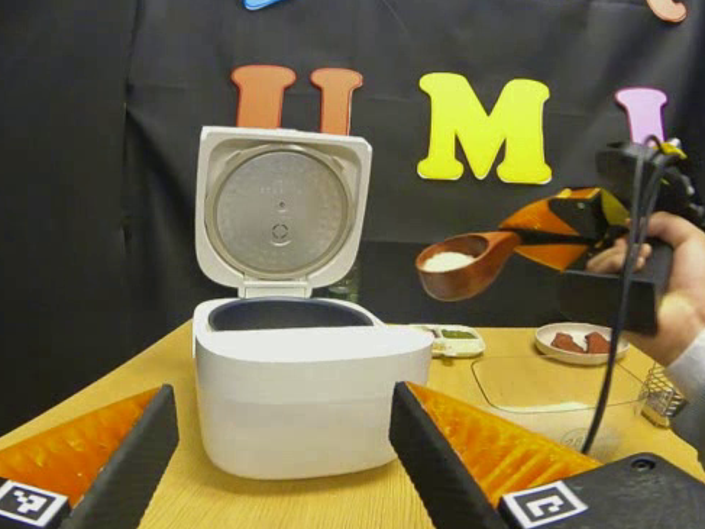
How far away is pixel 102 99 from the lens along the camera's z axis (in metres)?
0.858

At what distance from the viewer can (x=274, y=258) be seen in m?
0.613

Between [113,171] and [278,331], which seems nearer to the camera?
[278,331]

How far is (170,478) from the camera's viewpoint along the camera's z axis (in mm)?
380

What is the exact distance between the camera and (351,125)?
101.5cm

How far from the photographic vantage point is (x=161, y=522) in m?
0.311

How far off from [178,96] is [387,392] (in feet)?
3.014

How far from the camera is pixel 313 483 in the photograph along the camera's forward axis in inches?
16.23

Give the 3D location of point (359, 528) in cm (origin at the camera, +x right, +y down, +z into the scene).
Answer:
(1.4, 26.6, 34.5)

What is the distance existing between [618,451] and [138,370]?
0.636 m

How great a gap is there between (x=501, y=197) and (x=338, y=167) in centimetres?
58.9

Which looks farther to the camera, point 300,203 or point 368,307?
point 368,307

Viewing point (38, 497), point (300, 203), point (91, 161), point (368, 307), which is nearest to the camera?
point (38, 497)

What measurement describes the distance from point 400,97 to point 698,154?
0.782 m

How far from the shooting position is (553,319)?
1.101 metres

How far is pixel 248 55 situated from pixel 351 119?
0.308 metres

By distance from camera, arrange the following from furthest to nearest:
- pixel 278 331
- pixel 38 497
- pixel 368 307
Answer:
pixel 368 307 > pixel 278 331 > pixel 38 497

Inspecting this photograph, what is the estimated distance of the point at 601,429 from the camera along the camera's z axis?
49.8 cm

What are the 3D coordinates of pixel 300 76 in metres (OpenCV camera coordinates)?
(-0.117, -0.496, 0.991)

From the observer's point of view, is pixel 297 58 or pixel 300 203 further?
pixel 297 58

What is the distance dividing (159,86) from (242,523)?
1027mm

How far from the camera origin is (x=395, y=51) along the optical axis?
0.977 m

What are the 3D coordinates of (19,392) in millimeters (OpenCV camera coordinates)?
(-668, 339, 748)
